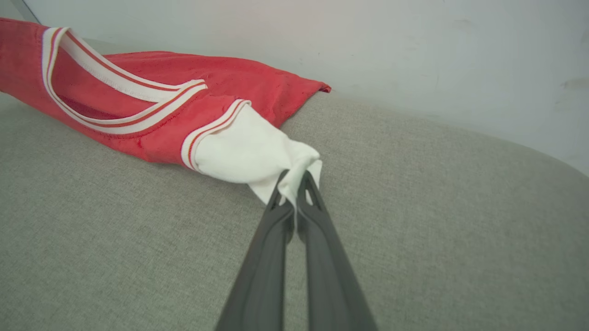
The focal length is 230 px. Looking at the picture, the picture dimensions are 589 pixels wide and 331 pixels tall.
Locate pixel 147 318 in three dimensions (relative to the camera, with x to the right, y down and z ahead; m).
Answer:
(-0.101, 0.107, 0.148)

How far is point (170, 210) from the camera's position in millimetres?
193

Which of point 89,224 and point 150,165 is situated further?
point 150,165

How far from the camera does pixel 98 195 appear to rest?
0.200m

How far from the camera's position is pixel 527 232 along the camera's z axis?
0.195m

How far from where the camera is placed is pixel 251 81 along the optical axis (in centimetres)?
31.1

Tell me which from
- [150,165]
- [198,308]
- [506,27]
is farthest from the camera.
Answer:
[506,27]

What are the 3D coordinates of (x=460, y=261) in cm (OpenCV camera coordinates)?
(13.6, 8.0, 17.7)

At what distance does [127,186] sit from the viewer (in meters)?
0.206

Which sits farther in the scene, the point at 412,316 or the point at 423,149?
the point at 423,149

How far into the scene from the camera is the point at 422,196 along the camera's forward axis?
0.212 metres

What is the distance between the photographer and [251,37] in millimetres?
483

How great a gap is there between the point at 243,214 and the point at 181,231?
0.169ft

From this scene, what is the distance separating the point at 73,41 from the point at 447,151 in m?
0.404

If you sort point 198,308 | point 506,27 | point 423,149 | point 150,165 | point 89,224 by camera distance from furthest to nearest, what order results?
point 506,27
point 423,149
point 150,165
point 89,224
point 198,308

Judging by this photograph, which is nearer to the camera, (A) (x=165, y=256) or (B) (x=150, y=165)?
(A) (x=165, y=256)

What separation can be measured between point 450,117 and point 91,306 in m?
0.591

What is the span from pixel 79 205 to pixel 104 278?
0.256ft

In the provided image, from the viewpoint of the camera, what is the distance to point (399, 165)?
0.773ft

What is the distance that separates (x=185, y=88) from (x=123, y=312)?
7.48 inches

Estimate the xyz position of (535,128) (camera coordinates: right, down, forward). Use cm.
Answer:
(46.1, -6.6, 40.4)

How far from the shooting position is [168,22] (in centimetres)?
53.1

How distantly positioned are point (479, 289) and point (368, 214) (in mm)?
99
